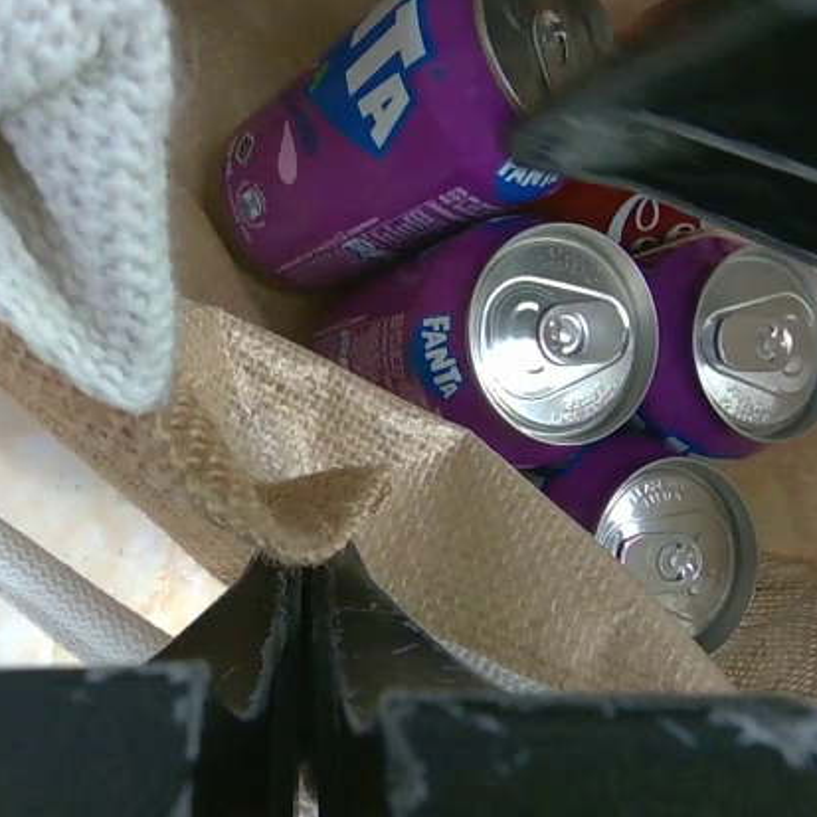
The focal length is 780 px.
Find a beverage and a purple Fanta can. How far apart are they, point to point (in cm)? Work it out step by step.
Beverage: at (752, 366), depth ≈ 20.0 cm
Purple Fanta can: at (378, 155), depth ≈ 19.3 cm
Gap in the image plane ≈ 11.1 cm
Depth gap = 20.0 − 19.3 = 0.7 cm
Distance = √(gap in the image plane² + depth gap²) = √(11.1² + 0.7²) = 11.1 cm
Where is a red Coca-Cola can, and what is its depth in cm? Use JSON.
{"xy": [637, 220], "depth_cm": 20.0}
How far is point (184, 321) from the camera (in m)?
0.144
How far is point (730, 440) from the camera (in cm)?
20.1
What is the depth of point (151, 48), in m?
0.074
